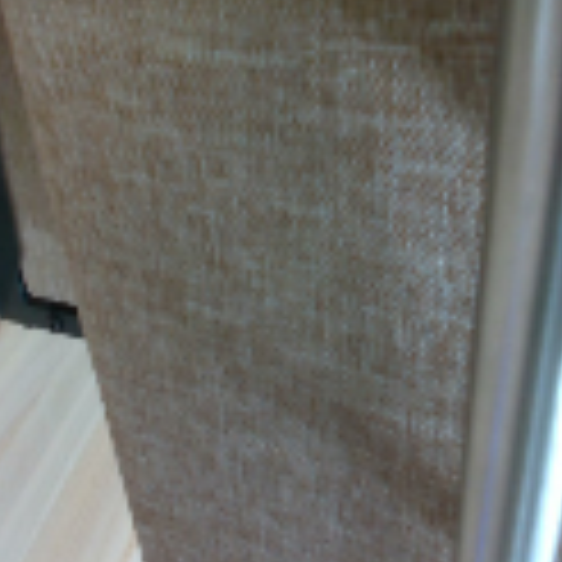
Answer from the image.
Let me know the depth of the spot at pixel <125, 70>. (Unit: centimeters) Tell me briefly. Around 10.7 cm.
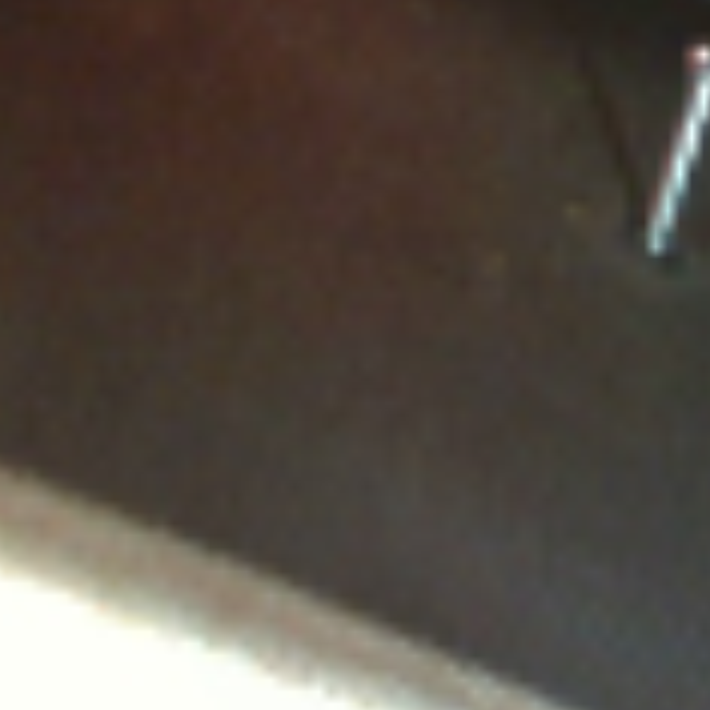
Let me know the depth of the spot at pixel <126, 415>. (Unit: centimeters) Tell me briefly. Around 16.0 cm.
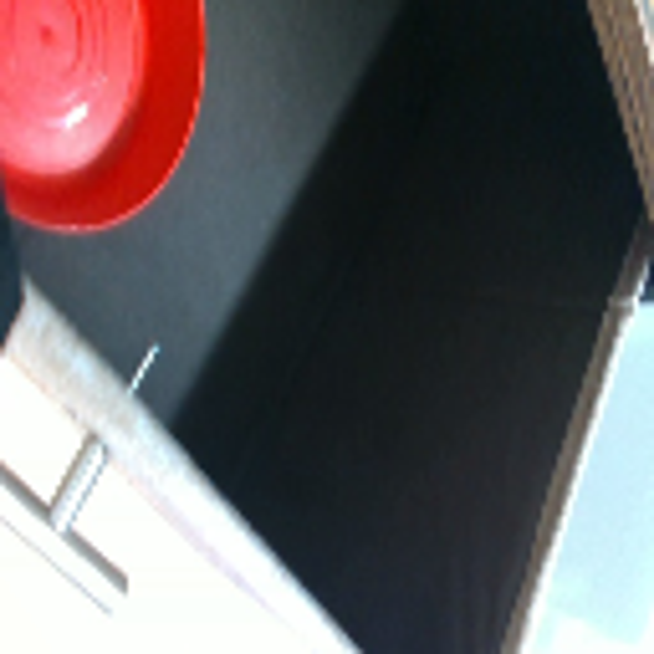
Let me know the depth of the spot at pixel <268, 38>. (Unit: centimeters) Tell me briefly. Around 35.6 cm.
